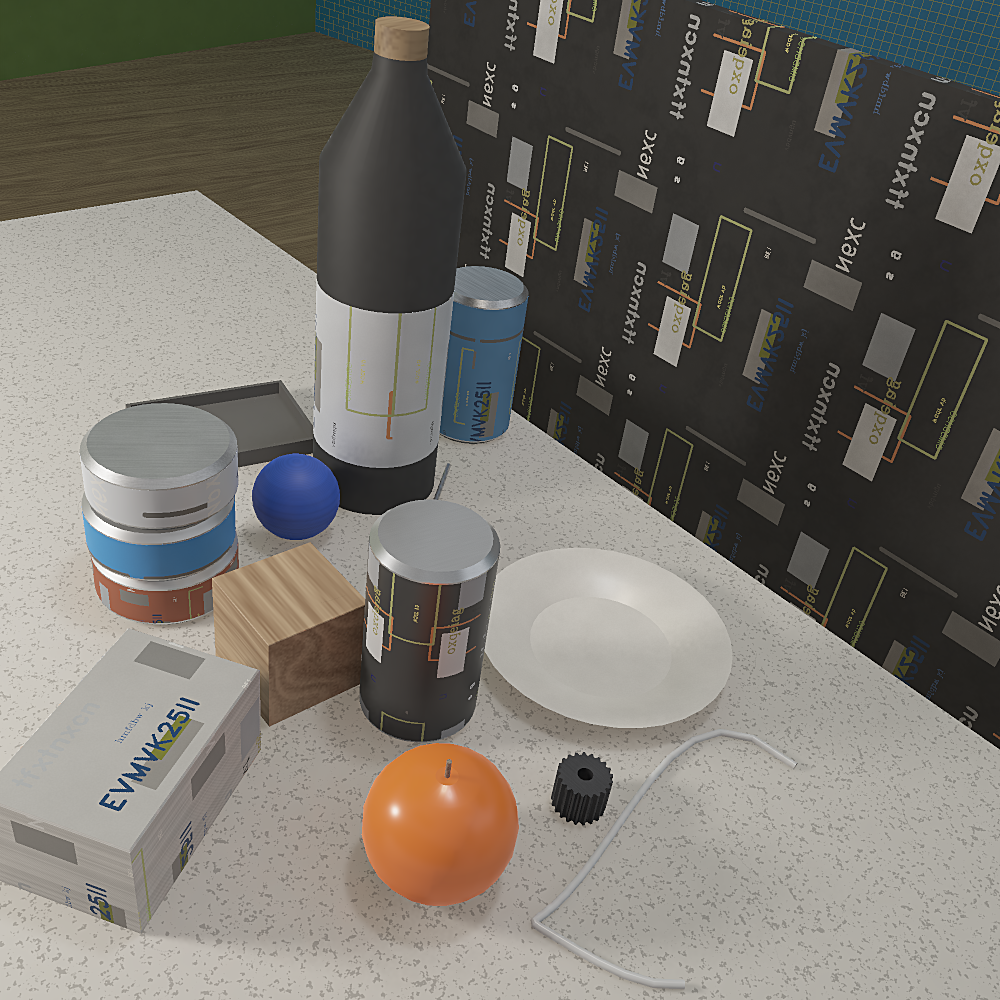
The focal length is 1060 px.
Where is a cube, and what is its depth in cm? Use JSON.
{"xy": [291, 629], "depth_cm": 55.1}
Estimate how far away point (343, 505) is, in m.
0.737
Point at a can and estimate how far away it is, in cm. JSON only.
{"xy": [426, 618], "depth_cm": 52.1}
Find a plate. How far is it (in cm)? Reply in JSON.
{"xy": [606, 638], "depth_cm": 65.9}
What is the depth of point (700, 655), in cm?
64.6
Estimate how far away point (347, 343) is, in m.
0.664
